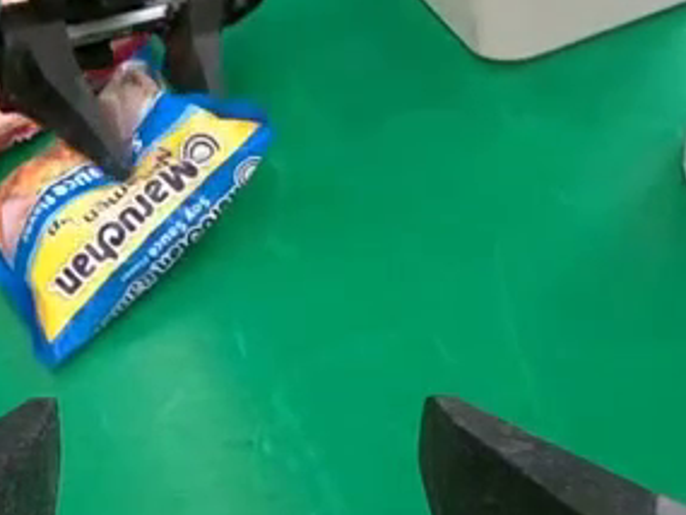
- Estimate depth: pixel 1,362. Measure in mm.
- 334mm
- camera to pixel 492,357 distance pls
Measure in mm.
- 307mm
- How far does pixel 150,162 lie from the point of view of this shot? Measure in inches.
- 13.6in
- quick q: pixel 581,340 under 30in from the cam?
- Yes
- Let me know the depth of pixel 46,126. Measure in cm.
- 36.6cm
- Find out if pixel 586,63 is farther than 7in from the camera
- Yes
